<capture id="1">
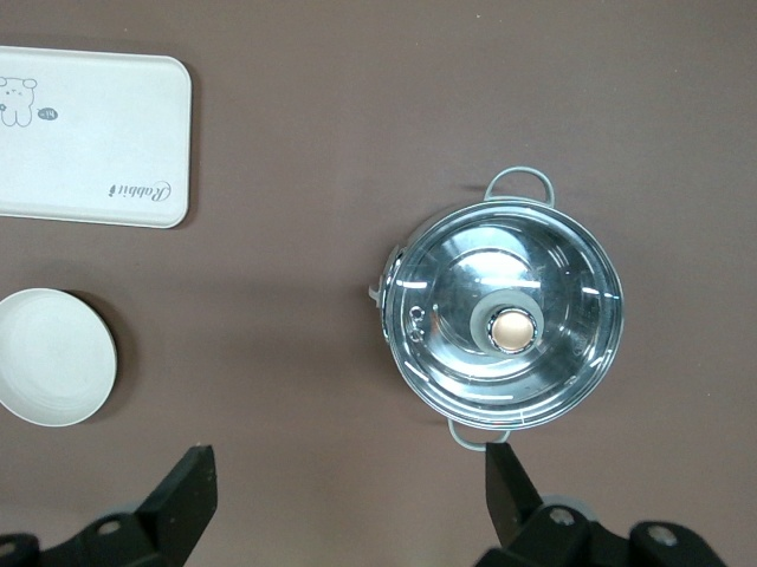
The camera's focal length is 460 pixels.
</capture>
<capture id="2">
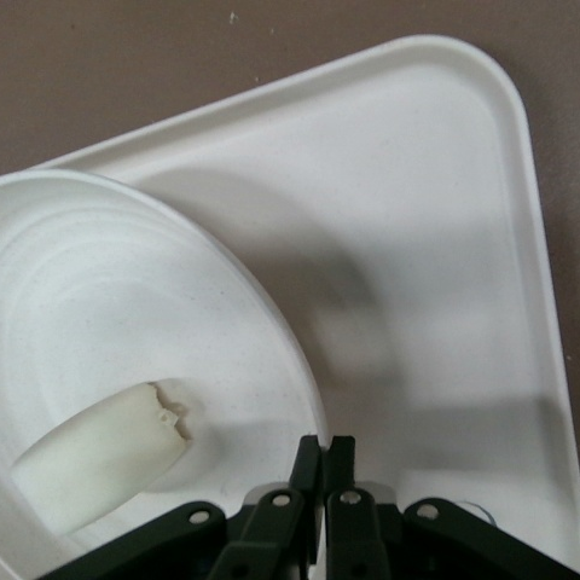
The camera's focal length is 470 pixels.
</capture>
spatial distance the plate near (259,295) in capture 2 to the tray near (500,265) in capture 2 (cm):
8.0
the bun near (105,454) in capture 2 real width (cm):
3.6
